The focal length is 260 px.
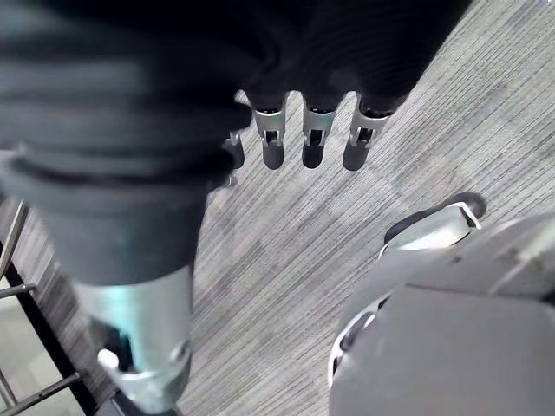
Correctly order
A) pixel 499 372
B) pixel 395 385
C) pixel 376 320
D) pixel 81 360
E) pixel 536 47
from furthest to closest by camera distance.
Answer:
pixel 81 360
pixel 536 47
pixel 376 320
pixel 395 385
pixel 499 372

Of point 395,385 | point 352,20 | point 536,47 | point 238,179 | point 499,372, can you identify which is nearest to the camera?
point 352,20

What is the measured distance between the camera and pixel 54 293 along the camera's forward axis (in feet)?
3.35

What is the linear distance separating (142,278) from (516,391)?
11.9 cm

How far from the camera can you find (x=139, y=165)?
0.164 ft

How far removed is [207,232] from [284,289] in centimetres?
26.4

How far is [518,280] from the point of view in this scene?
10.8 centimetres

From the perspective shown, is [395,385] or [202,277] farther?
[202,277]

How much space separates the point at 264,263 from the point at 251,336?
21.4 centimetres

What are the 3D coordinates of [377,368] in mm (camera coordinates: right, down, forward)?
(52, 72, 126)

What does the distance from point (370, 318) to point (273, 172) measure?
0.51 m

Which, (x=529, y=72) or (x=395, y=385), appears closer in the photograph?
(x=395, y=385)

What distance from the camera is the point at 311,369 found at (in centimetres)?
66.6

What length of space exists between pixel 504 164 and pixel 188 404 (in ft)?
3.41

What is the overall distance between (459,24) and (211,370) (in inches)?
39.85

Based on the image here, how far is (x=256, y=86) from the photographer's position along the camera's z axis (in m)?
0.07

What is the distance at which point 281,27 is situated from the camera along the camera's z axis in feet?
0.18

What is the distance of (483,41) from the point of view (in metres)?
0.46

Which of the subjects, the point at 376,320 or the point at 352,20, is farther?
the point at 376,320

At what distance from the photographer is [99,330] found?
7.1cm

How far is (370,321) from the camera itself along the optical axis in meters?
0.17

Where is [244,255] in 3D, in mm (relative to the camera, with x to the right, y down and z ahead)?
(-70, 99, 702)

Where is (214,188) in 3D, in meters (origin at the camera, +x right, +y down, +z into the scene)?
(-0.013, -0.007, 0.063)
